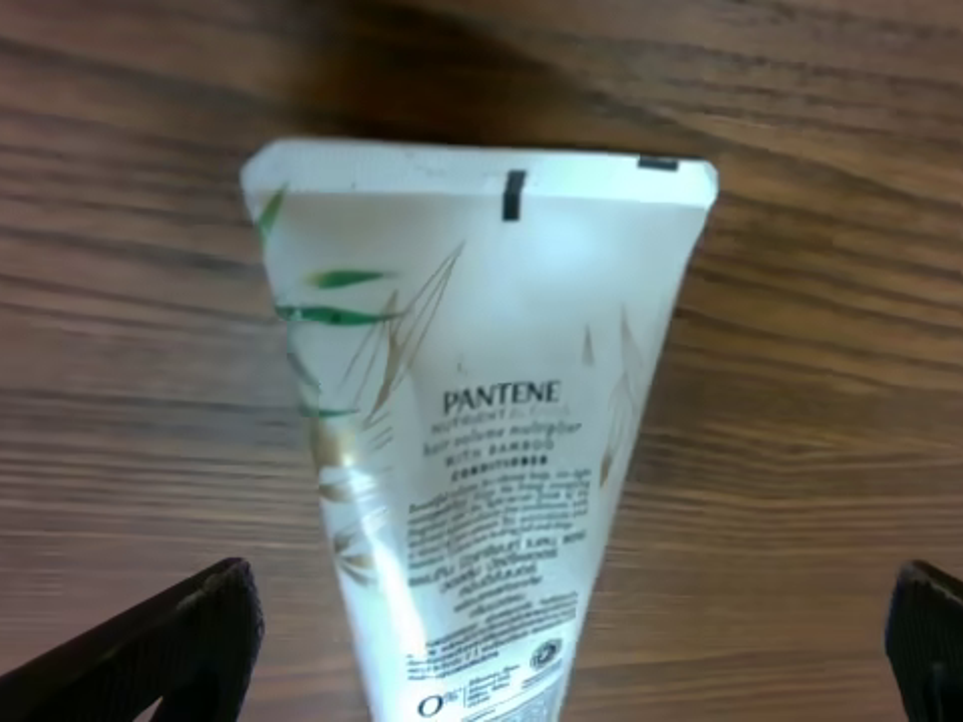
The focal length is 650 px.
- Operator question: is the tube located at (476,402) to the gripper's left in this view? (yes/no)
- yes
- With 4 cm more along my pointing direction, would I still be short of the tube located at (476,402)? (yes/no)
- no
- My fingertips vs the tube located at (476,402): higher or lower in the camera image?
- lower
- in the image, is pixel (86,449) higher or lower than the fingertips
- higher
